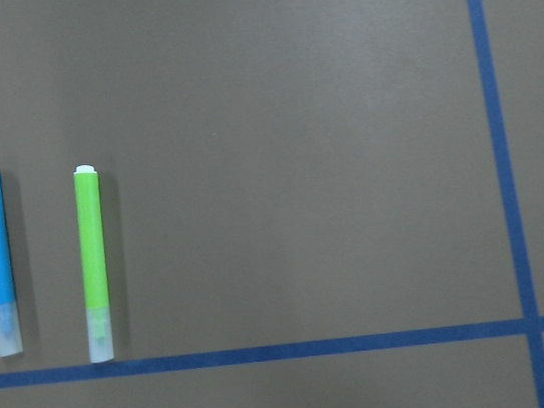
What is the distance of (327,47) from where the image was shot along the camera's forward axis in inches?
12.99

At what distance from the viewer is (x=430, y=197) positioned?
0.317 metres

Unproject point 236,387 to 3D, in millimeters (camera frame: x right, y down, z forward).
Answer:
(-24, 125, 319)

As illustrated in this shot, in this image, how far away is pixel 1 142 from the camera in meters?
0.340

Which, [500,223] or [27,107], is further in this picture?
[27,107]

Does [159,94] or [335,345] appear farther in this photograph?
[159,94]

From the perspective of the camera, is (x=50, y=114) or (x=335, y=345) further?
(x=50, y=114)

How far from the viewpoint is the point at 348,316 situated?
317 mm

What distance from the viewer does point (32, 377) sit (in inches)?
12.82

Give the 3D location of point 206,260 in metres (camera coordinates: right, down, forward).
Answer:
(-0.046, 0.040, 0.326)

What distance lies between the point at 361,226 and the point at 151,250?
147mm

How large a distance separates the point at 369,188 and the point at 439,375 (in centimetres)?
13.2

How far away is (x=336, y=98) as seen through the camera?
0.327m

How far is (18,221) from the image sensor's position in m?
0.335

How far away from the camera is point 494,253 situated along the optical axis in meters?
0.311

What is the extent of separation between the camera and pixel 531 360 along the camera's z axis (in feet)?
0.999

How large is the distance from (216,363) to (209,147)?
15.0 centimetres

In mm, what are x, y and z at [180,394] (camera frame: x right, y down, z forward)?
(-63, 131, 320)

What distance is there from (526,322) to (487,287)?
3.3 centimetres

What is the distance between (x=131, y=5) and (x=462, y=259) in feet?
0.978

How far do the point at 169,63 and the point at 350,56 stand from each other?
5.11 inches
